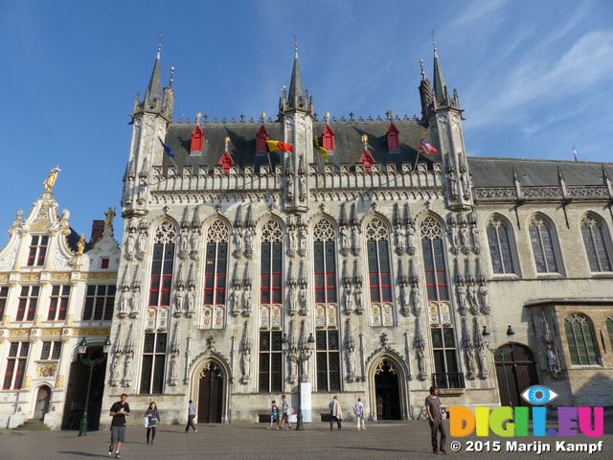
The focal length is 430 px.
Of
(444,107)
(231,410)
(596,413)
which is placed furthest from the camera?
(444,107)

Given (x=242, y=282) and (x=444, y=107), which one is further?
(x=444, y=107)

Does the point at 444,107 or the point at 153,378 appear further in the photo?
the point at 444,107

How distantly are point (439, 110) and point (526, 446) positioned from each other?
84.8ft

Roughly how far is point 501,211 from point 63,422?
106 ft

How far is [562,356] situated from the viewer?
26422 mm

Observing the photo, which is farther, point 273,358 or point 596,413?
point 273,358

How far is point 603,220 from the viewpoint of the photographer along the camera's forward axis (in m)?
31.1

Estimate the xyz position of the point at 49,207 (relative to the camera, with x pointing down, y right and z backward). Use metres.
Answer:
(-1.69, -19.28, -32.59)

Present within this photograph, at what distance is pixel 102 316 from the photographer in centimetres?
2961

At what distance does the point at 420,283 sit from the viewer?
2844 centimetres

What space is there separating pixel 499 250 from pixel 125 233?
25836mm

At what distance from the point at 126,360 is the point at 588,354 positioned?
2833cm

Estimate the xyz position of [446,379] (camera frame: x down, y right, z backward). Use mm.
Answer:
(9051, 8527, -26422)

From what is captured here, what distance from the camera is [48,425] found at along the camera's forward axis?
86.5 feet

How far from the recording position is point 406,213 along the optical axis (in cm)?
3012

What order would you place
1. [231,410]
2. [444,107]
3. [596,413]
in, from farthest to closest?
[444,107] → [231,410] → [596,413]

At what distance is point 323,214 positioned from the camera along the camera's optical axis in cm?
3031

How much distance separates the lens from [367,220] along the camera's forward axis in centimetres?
3027

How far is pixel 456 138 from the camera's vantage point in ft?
107

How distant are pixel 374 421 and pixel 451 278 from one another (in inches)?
402

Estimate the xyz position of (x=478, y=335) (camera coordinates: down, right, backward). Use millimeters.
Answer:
(6573, 10677, -27000)

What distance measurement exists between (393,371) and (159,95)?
27.3 metres
